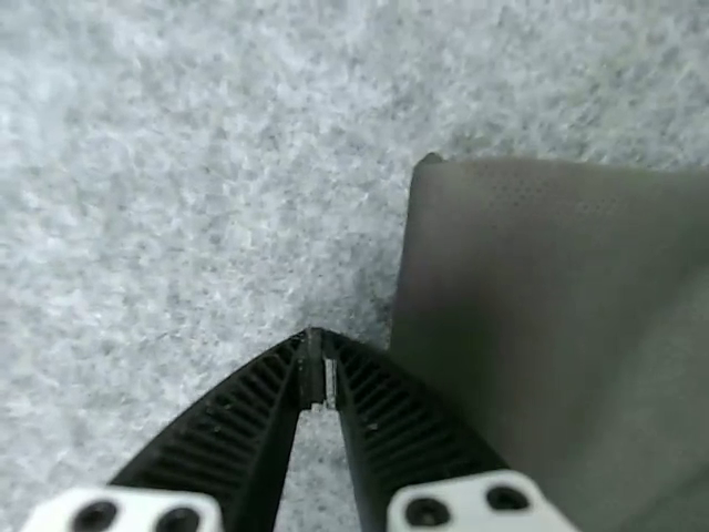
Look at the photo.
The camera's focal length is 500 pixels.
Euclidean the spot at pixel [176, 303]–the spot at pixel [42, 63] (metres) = 0.058
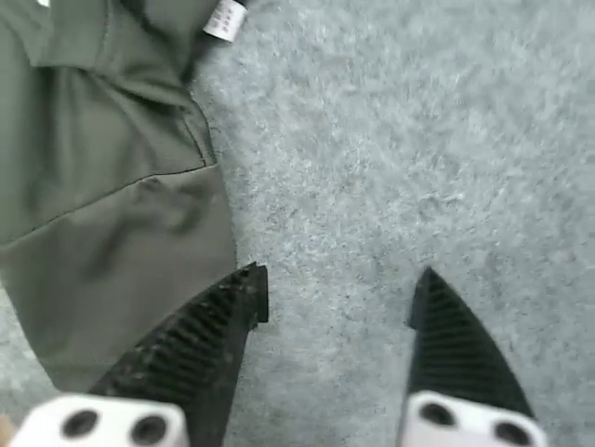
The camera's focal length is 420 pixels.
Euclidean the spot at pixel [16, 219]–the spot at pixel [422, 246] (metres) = 0.182
